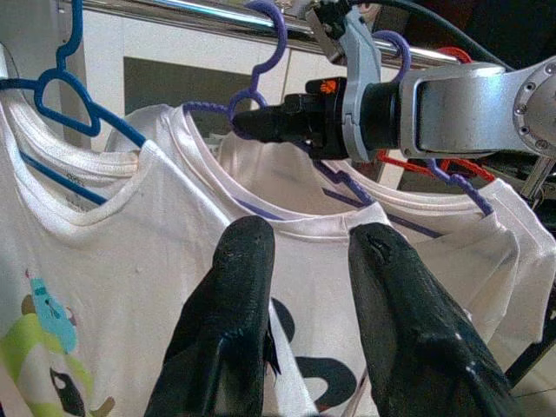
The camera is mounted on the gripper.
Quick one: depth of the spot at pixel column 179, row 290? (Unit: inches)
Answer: 10.5 inches or so.
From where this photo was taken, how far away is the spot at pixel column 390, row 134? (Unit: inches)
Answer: 9.1 inches, roughly.
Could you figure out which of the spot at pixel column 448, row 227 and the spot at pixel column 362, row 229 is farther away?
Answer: It would be the spot at pixel column 448, row 227.
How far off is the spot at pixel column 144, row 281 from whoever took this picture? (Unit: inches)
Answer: The depth is 10.9 inches.
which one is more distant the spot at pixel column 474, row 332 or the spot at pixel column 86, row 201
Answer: I think the spot at pixel column 86, row 201.
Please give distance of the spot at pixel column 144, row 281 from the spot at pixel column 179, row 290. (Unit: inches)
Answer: The distance is about 1.3 inches.
